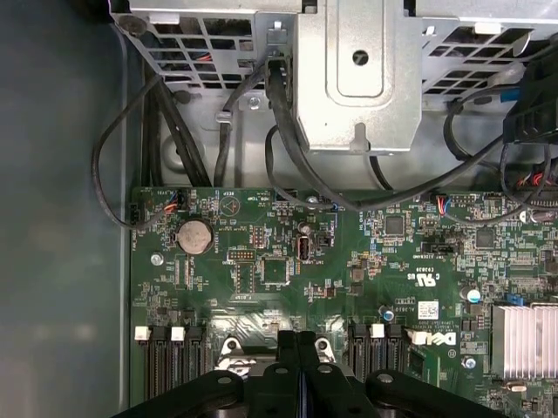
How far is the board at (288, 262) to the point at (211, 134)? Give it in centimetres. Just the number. 9.8
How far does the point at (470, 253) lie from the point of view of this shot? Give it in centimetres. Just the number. 21.6
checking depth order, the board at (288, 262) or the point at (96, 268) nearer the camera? point at (96, 268)
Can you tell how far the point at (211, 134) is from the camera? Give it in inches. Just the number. 9.0
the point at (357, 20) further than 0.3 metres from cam no
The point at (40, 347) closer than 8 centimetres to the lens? no
